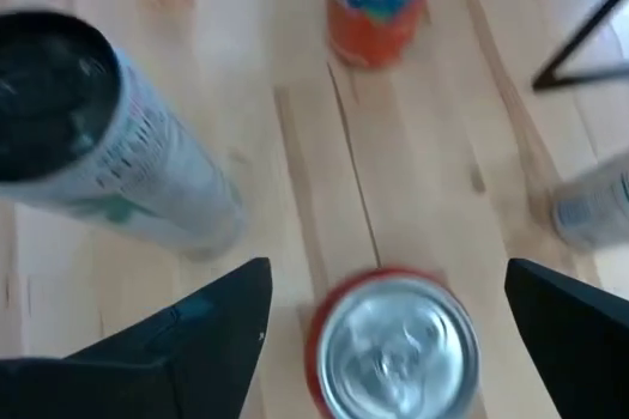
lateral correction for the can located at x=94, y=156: Left.
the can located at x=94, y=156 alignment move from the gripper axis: Left by 8.7 cm; up by 3.2 cm.
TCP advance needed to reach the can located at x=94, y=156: 1.3 cm.
